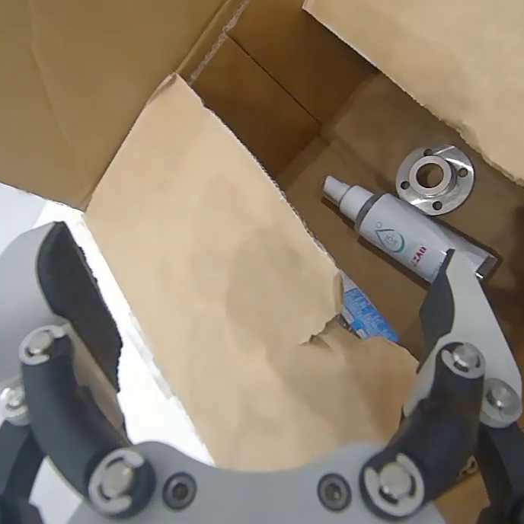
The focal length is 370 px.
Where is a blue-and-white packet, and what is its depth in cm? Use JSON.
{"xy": [368, 311], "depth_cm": 30.2}
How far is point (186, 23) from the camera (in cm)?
21.3
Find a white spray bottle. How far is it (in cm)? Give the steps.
Location: (394, 227)
Opposite edges: (389, 256), (417, 209)
Size in pixels = √((417 − 389)² + (256 − 209)²) = 55 px
True size ≈ 3.9 cm
Distance = focal length × true size ÷ size in pixels = 370 × 3.9 ÷ 55 = 26.2 cm
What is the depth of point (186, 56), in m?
0.23
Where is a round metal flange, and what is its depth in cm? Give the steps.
Location: (436, 181)
Opposite edges: (405, 157), (467, 198)
Size in pixels = √((467 − 405)² + (198 − 157)²) = 74 px
True size ≈ 5.8 cm
Distance = focal length × true size ÷ size in pixels = 370 × 5.8 ÷ 74 = 29.0 cm
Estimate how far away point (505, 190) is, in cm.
26.1
